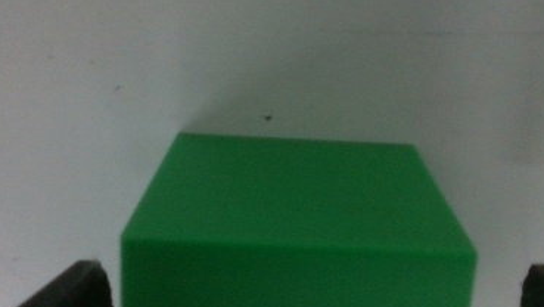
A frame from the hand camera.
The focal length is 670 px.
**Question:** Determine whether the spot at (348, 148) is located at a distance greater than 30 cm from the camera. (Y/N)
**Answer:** N

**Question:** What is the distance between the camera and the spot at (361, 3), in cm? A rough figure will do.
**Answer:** Estimated at 14 cm.

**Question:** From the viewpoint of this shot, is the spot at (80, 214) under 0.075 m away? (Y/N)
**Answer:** N

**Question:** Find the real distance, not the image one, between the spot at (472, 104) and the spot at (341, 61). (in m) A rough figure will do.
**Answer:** 0.03 m or so.

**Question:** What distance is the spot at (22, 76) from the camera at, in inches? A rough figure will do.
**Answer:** Estimated at 6 in.

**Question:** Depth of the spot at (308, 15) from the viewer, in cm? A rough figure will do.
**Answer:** 14 cm from the camera.

